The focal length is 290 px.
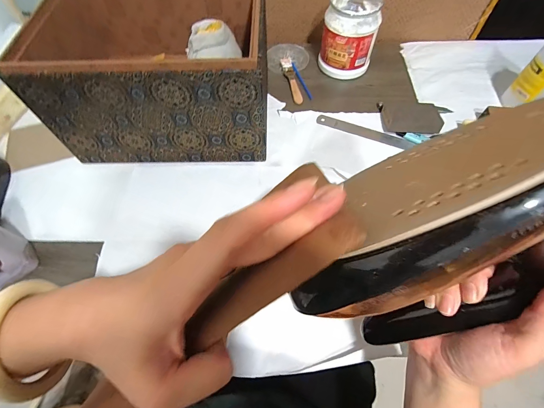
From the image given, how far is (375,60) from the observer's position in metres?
0.687

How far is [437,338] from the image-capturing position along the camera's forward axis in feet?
0.774

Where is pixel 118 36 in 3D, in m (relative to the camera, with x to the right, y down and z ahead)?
(-0.307, -0.334, 0.573)

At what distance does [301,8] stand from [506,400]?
146.0 centimetres

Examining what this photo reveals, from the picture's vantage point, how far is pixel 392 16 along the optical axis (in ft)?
2.270

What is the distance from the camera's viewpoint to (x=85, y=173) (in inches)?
23.55

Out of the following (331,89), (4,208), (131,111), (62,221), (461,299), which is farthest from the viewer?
(331,89)

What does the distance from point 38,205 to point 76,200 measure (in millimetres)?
67

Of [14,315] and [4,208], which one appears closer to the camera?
[14,315]

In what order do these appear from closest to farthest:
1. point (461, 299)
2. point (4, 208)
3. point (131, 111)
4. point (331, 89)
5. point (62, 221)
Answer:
point (461, 299) → point (131, 111) → point (4, 208) → point (62, 221) → point (331, 89)

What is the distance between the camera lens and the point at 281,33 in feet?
2.429

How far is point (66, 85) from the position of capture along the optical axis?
15.36 inches

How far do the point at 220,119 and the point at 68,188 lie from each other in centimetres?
36.0

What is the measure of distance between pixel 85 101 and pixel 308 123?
0.388 m

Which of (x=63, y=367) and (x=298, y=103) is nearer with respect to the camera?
(x=63, y=367)

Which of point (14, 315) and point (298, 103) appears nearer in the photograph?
point (14, 315)

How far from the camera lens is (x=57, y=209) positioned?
21.42 inches

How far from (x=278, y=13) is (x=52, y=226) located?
0.686 metres

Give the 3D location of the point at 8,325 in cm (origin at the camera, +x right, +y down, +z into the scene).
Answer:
(-16.6, 7.7, 18.1)

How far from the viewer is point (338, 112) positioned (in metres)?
0.609

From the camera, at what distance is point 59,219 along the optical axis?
1.770ft

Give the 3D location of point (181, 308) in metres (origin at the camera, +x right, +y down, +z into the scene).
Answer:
(-0.042, 0.049, 0.134)

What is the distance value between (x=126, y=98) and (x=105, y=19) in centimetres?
28.4
